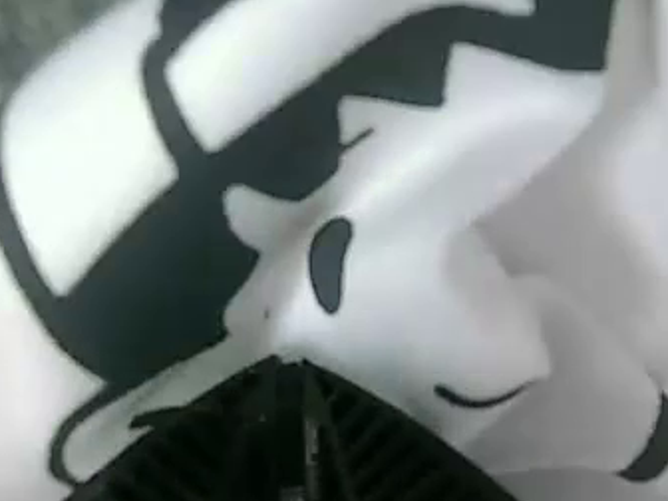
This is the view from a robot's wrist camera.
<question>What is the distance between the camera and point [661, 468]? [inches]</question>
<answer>About 4.9 in.</answer>
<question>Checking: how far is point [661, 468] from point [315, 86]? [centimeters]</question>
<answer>Approximately 7.1 cm.</answer>
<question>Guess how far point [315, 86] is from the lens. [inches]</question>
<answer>The depth is 4.0 in.</answer>
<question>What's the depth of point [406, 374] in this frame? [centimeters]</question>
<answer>Point [406, 374] sits about 12.1 cm away.</answer>
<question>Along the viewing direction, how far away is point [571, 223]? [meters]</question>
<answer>It's roughly 0.110 m from the lens.</answer>
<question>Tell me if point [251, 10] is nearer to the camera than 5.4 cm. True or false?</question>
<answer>False.</answer>
